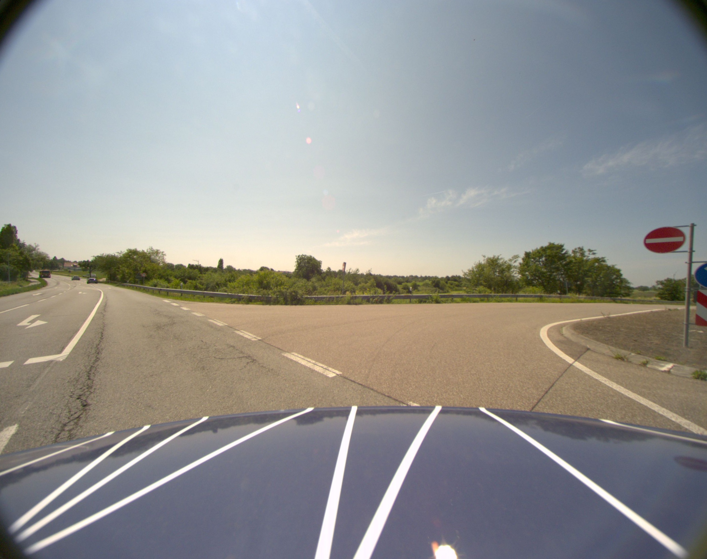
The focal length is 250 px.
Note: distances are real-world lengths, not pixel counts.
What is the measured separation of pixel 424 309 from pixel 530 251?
33154mm

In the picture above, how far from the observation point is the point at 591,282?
155 feet

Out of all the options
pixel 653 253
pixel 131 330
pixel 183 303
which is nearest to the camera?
pixel 653 253

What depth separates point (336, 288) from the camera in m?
20.4

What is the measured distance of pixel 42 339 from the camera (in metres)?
7.11

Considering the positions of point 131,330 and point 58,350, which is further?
point 131,330

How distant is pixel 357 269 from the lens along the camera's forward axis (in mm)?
73034

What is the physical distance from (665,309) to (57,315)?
33177mm

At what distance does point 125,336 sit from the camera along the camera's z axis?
289 inches

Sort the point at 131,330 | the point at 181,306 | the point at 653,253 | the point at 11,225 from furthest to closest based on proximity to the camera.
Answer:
the point at 11,225 → the point at 181,306 → the point at 131,330 → the point at 653,253

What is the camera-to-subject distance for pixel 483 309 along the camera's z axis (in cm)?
1392

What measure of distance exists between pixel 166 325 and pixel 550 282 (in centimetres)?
4483

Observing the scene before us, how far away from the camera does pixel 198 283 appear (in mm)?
32960

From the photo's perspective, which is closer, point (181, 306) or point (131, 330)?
point (131, 330)

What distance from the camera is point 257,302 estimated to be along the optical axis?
15968mm

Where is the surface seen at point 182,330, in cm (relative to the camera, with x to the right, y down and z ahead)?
(-572, 159, 823)

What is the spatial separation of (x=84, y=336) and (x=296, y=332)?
20.0ft

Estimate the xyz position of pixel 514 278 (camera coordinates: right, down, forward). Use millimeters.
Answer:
(19399, -495, 30141)

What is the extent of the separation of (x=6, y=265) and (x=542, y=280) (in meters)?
95.0

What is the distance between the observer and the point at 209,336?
24.0ft

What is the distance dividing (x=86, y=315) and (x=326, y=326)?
467 inches

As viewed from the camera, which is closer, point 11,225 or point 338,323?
point 338,323

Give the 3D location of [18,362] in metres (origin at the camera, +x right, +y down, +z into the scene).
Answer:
(-6.93, 1.64, 5.11)
